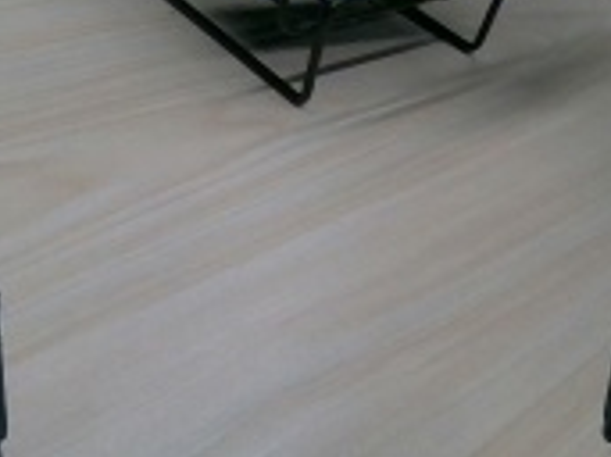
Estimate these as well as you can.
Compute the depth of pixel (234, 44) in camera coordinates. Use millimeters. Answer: 314 millimeters
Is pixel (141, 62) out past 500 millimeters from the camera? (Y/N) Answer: N
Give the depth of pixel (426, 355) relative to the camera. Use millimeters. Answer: 219 millimeters
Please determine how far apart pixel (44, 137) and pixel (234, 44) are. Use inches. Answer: 3.8 inches
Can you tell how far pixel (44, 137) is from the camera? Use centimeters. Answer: 24.9 centimeters
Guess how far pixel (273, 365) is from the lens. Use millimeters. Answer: 203 millimeters
